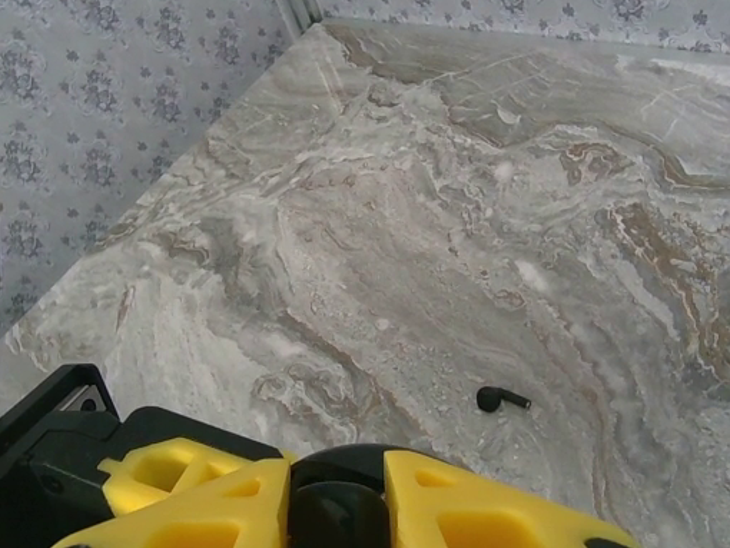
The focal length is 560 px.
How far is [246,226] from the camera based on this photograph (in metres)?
0.540

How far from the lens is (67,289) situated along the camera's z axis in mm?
568

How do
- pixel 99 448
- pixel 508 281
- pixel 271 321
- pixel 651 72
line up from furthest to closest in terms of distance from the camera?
pixel 651 72, pixel 271 321, pixel 508 281, pixel 99 448

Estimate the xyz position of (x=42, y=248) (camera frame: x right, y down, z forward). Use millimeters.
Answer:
(-369, -30, 614)

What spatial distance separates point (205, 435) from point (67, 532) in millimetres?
36

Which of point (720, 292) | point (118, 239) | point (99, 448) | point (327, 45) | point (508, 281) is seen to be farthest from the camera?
point (327, 45)

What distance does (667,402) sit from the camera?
0.337 meters

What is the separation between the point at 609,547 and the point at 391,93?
579 millimetres

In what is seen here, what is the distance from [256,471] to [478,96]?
20.67 inches

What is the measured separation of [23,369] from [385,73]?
1.589 feet

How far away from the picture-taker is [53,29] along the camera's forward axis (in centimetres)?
54.9

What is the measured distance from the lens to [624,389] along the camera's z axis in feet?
1.142

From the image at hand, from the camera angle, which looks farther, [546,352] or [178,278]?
[178,278]

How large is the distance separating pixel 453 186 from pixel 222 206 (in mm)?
237

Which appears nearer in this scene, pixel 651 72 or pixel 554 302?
pixel 554 302

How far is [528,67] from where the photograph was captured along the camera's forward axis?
21.84 inches

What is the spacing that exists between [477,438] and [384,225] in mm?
204

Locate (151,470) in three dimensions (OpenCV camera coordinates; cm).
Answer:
(-4.6, 4.2, 11.8)

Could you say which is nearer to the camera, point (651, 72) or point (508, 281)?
point (508, 281)

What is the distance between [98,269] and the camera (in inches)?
22.50

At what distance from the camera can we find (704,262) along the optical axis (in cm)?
38.2

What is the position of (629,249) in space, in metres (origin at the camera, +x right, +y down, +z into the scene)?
(0.185, -0.017, 0.404)

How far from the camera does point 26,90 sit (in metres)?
0.548
